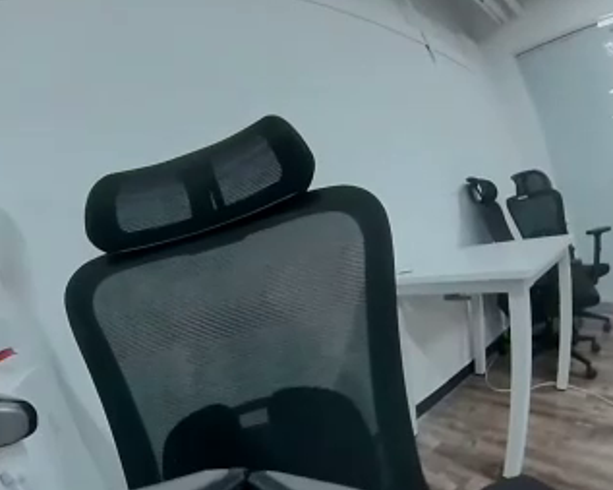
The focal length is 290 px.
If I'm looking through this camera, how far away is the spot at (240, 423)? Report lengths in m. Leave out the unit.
0.352
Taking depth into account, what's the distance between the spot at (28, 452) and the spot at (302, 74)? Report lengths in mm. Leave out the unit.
1549
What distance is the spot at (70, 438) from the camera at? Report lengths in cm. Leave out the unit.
44.9
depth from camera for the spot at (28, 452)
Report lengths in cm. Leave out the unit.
29.1
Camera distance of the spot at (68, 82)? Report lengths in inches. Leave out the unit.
28.0
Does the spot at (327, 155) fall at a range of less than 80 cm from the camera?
No
